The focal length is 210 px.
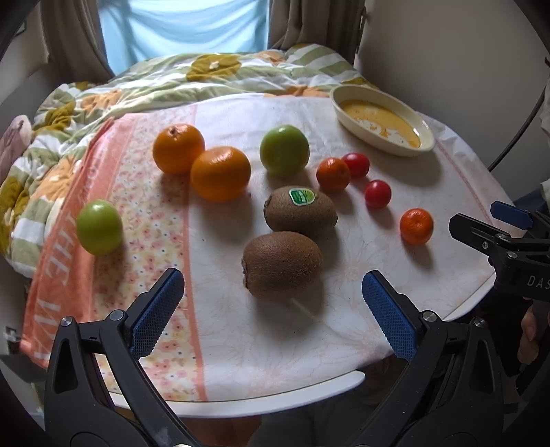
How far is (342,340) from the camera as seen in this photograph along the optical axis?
14.0cm

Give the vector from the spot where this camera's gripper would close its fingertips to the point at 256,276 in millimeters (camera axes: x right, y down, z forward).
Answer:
(-11, 9, 4)

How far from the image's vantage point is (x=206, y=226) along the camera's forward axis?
191 mm

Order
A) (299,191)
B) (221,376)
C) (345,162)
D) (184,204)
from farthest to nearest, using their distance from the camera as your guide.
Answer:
(345,162)
(184,204)
(299,191)
(221,376)

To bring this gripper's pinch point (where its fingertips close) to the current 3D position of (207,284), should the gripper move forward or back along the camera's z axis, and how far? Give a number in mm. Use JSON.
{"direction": "forward", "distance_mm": 30}

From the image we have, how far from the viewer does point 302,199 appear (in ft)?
0.554

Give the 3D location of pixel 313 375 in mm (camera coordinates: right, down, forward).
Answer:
(30, 124, 121)

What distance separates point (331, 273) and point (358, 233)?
5.2 centimetres

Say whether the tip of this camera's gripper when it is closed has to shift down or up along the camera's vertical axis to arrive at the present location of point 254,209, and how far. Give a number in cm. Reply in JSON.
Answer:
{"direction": "up", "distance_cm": 3.6}

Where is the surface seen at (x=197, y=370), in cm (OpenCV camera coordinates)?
(-5.8, 12.2, 11.8)

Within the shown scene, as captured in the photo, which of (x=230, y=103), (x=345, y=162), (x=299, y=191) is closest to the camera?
(x=299, y=191)

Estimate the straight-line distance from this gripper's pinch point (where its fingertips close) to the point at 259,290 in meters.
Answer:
0.022

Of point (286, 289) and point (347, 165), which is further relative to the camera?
point (347, 165)

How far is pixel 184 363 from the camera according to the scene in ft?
0.395

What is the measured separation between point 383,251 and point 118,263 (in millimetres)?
261

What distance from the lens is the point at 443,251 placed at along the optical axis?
0.190 metres

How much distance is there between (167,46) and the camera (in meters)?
0.960

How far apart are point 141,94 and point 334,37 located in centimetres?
119.8

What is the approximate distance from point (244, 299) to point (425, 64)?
3.892 feet

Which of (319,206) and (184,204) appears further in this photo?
(184,204)

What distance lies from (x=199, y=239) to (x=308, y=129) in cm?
21.3

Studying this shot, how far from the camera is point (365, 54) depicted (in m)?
1.014

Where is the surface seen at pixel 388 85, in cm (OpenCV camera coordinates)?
(66.6, -72.7, 94.9)

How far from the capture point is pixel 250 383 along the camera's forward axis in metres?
0.116

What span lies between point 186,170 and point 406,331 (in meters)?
0.228

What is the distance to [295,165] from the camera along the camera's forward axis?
0.211m

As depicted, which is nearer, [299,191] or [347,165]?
[299,191]
